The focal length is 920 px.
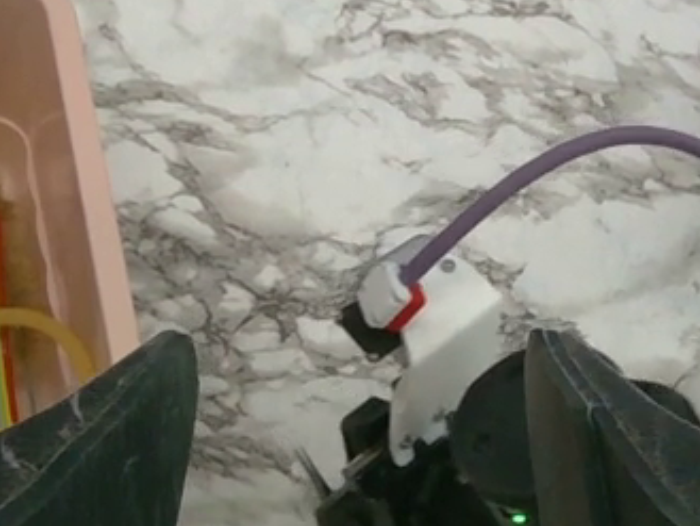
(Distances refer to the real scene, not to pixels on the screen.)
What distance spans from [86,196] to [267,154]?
0.692 ft

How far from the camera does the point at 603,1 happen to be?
2.283ft

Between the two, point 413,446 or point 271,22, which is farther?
point 271,22

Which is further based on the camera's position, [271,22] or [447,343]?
[271,22]

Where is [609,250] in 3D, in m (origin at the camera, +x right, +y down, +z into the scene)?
(0.175, -0.009, 0.606)

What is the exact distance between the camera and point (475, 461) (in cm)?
27.6

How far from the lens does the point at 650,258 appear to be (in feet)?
2.01

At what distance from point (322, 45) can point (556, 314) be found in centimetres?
22.8

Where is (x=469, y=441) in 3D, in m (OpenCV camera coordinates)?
(0.037, 0.055, 0.282)

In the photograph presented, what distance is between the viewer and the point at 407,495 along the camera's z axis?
362 millimetres

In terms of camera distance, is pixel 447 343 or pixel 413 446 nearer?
pixel 447 343

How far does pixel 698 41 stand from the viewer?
2.340 feet

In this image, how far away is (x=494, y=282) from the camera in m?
0.57

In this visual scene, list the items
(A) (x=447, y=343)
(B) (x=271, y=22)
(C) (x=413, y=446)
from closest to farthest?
(A) (x=447, y=343), (C) (x=413, y=446), (B) (x=271, y=22)

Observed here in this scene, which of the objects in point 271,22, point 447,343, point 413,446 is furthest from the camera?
point 271,22

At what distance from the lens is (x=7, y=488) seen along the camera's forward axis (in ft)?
0.28

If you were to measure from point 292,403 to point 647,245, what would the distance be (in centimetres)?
27.5

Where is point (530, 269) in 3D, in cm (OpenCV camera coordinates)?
(11.6, 0.4, 58.0)

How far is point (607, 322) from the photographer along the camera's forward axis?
58.3 cm

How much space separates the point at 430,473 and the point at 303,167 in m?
0.25

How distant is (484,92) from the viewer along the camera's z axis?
0.62 metres

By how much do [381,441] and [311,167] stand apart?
0.23 meters

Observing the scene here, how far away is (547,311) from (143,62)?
0.946ft
